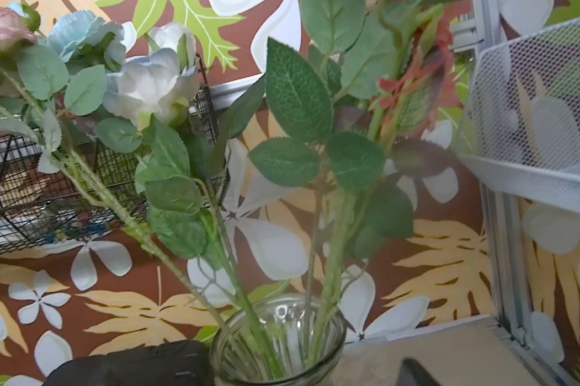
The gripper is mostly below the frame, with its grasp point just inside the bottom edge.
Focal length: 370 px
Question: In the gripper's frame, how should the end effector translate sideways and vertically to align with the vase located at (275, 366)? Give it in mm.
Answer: It's 12mm right and 141mm down in the gripper's frame.

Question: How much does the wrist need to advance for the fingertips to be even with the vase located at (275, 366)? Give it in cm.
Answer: About 11.1cm, forward only.

